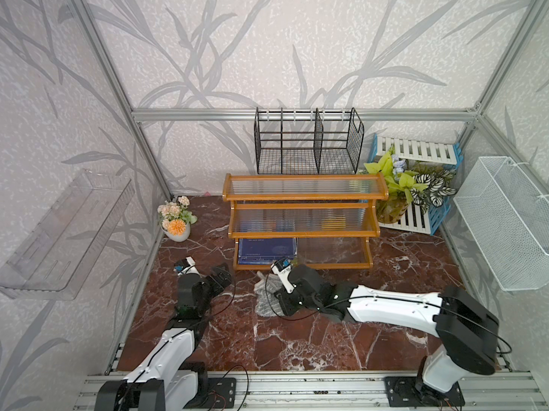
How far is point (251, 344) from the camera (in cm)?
83.5
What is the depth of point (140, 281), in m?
1.02
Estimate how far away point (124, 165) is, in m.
0.96
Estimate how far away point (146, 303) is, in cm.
91.9
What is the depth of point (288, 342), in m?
0.84
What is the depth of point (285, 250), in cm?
99.9
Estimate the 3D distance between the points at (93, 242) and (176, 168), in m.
0.60
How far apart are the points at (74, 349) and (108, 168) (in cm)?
52.6
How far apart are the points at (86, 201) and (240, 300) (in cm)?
53.9
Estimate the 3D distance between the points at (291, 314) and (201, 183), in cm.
75.1
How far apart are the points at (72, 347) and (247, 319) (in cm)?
46.3
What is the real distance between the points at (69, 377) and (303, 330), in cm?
63.5
